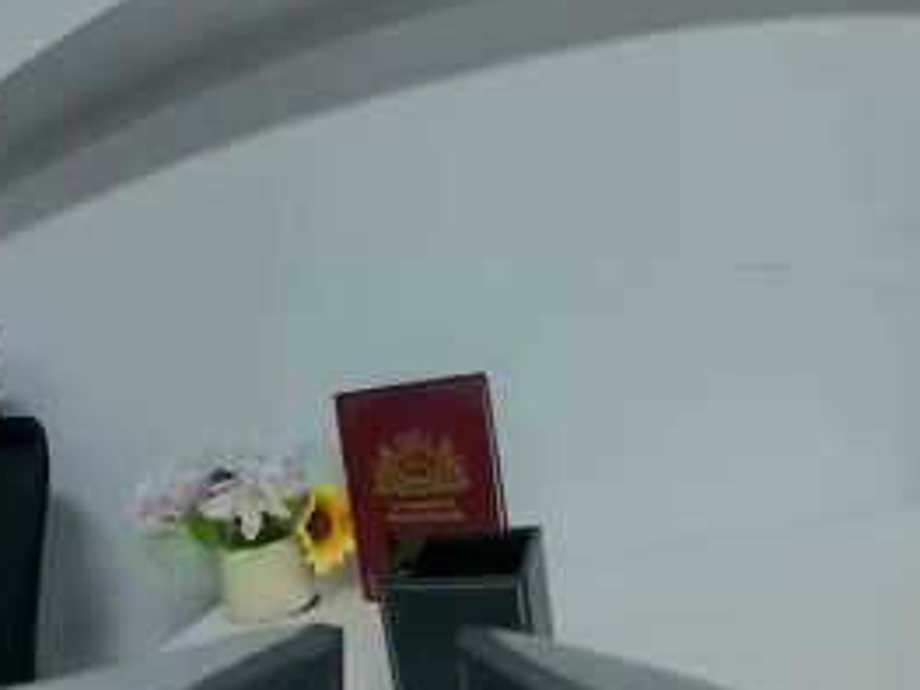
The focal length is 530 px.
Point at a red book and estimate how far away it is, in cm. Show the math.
Pixel: (418, 443)
Opposite edges: (351, 498), (497, 476)
Size in the image = √((497 − 351)² + (498 − 476)²) = 148 px
Actual size ≈ 15.1 cm
Depth = focal length × actual size / size in the image = 530 × 15.1 / 148 = 54.1 cm
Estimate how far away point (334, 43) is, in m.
0.609
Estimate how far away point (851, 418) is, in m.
0.479
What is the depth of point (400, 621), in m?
0.287
